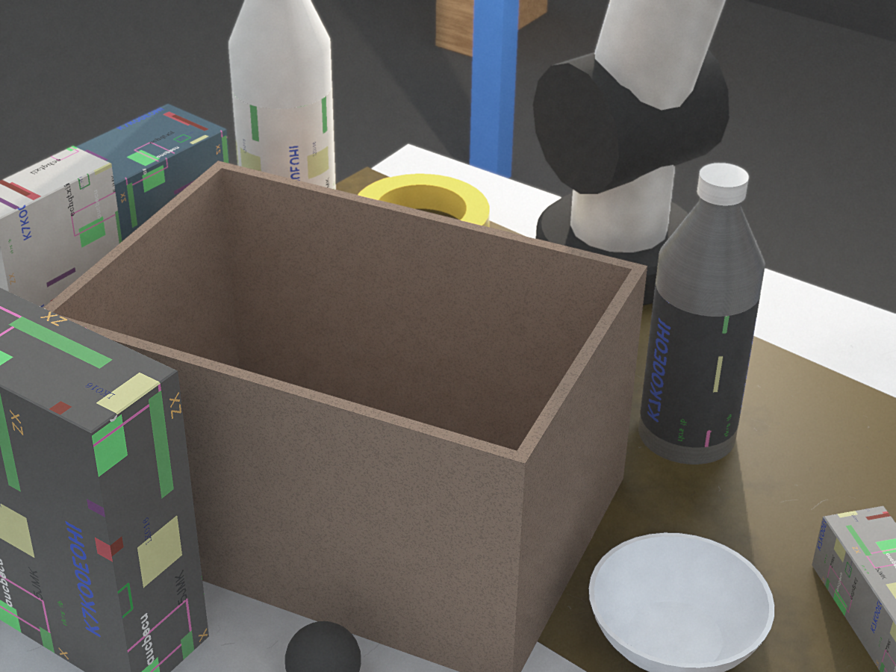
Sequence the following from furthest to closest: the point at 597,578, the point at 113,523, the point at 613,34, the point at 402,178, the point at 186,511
the point at 402,178 > the point at 613,34 > the point at 597,578 > the point at 186,511 > the point at 113,523

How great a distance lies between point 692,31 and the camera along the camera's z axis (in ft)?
3.33

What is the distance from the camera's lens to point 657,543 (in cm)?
88.3

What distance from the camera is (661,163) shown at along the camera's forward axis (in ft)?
3.60

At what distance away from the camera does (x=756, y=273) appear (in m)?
0.92

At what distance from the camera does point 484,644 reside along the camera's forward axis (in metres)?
0.82

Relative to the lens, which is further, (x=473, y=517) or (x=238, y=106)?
(x=238, y=106)

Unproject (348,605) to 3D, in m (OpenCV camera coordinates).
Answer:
(-0.058, 0.157, 0.850)

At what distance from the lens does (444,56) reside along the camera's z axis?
3203 millimetres

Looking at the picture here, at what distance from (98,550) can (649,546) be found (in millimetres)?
329

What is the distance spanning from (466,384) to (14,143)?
2.10 meters

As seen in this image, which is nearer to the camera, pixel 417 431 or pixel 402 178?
pixel 417 431

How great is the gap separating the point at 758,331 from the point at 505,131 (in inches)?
63.75

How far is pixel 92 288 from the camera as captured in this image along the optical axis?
86.3 cm

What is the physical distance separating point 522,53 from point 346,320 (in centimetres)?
231.9

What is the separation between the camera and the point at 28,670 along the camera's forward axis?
837 mm

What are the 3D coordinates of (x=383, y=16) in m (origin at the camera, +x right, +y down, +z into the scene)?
(-0.149, -0.739, 3.373)

